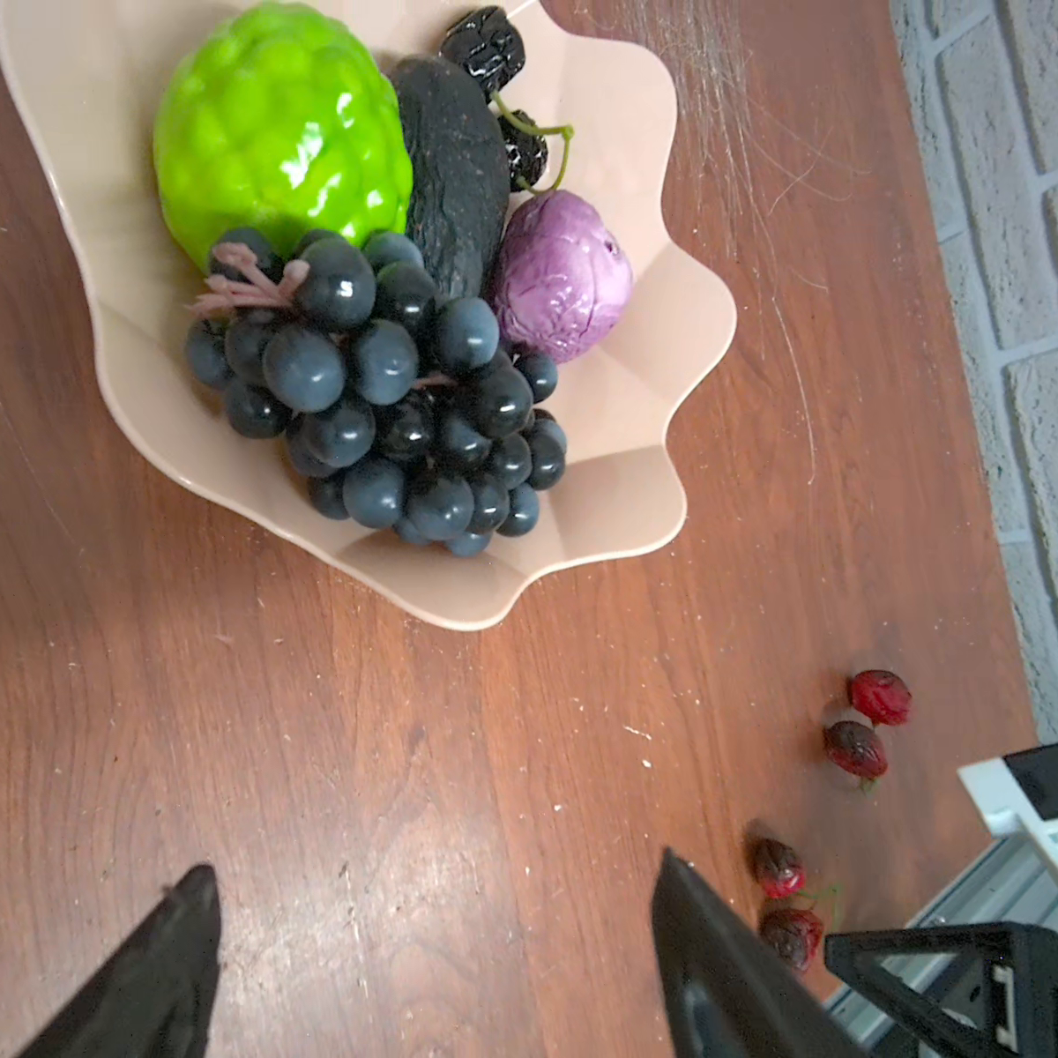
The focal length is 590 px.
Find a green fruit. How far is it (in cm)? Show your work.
Pixel: (281, 152)
Opposite edges: (153, 150), (397, 110)
Size in pixels = √((397 - 153)² + (150 - 110)²) = 247 px
Actual size ≈ 6.8 cm
Distance = focal length · actual size / size in pixels = 590 · 6.8 / 247 = 16.2 cm
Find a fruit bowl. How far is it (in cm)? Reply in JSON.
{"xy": [87, 56], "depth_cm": 15.9}
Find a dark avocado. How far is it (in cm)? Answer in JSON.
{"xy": [458, 207], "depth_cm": 20.7}
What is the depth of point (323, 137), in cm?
15.6
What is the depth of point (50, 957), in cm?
17.8
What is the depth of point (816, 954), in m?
0.333
